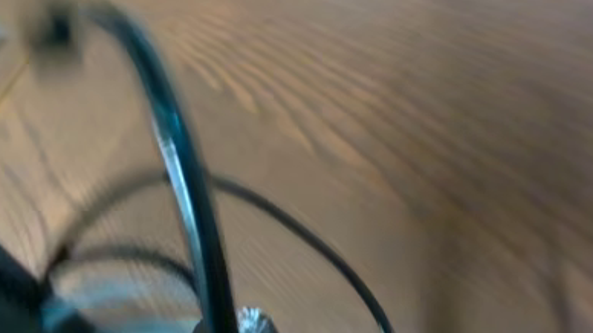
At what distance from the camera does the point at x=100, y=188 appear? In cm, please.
49.5 cm.
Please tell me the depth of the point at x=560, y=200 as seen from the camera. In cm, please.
27.9 cm.
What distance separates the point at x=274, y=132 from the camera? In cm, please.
40.5 cm.
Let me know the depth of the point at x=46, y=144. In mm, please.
598 mm.
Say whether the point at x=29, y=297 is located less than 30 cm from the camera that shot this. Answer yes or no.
Yes.
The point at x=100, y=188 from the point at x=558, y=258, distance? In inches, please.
16.0 in.
